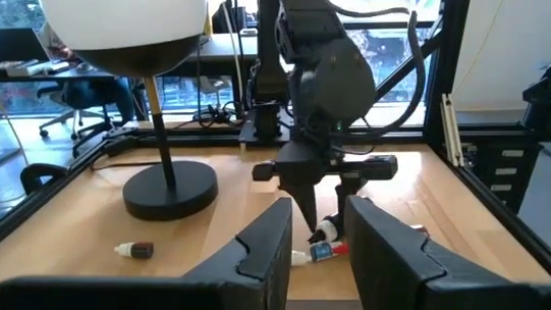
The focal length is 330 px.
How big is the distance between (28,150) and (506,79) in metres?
4.654

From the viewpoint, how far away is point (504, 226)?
19.05 inches

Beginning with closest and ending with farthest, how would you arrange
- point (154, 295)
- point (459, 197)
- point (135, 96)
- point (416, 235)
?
point (154, 295), point (416, 235), point (459, 197), point (135, 96)

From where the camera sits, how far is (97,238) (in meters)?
0.478

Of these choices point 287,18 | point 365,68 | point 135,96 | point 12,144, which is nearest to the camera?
point 365,68

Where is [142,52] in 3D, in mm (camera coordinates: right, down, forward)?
(-162, -124, 400)

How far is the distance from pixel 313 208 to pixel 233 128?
42.7 cm

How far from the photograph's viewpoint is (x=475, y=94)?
10.941 ft

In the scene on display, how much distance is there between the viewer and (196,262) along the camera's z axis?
0.430 meters

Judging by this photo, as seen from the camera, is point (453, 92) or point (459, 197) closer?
point (459, 197)

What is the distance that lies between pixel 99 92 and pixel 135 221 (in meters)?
2.267

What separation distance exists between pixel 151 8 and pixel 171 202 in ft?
0.899

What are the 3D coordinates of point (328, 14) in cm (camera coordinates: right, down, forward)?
(6.5, -17.2, 40.2)

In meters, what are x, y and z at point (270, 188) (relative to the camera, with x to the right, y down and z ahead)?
(-0.009, 0.059, 0.592)

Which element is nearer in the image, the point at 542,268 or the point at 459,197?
the point at 542,268

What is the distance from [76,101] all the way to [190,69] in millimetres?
1891

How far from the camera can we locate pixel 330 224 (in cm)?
44.0

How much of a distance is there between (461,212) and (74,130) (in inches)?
142.16

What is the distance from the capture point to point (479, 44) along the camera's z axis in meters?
3.137

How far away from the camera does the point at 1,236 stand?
0.479m

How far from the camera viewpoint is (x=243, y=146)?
0.741 m

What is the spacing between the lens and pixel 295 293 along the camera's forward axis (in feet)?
1.246

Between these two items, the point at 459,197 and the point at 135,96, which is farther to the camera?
the point at 135,96
